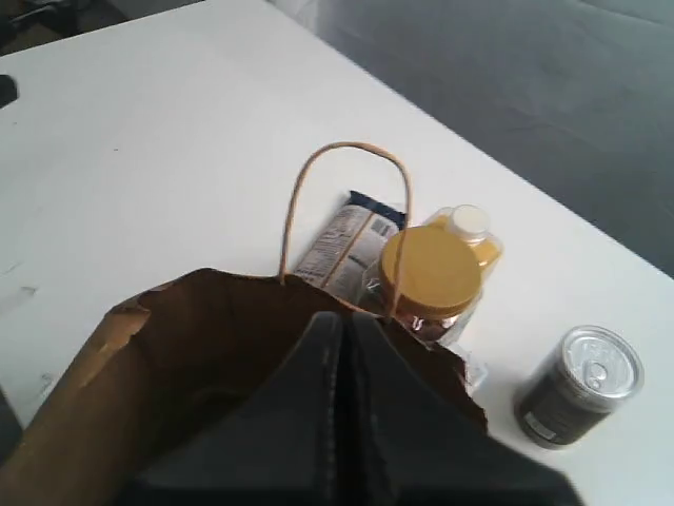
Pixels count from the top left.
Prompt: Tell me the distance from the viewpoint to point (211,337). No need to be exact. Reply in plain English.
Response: 38 centimeters from the camera.

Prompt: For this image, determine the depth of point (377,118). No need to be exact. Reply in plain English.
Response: Roughly 87 centimeters.

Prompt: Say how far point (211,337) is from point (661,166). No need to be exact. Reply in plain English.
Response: It comes to 97 centimeters.

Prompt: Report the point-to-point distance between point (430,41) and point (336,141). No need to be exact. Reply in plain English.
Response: It comes to 61 centimeters.

